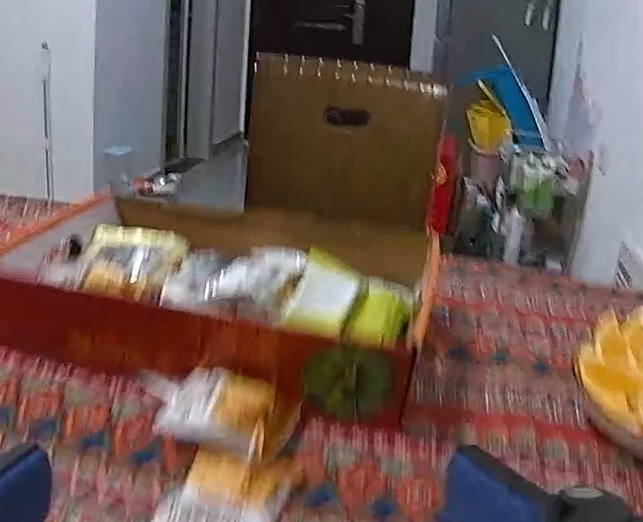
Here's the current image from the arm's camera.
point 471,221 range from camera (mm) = 2510
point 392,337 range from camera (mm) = 520
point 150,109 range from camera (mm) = 3532
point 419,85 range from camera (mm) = 1321
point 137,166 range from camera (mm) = 3473
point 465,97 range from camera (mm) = 3031
